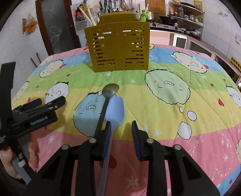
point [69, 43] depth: 1189 mm
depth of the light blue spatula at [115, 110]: 144 mm
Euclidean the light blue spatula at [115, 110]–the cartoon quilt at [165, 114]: 87 mm
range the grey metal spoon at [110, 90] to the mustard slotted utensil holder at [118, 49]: 103 mm
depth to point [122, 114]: 146 mm
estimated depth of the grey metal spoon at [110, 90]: 191 mm
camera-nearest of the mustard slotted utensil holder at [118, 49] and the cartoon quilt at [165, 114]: The cartoon quilt
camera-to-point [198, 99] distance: 154 mm
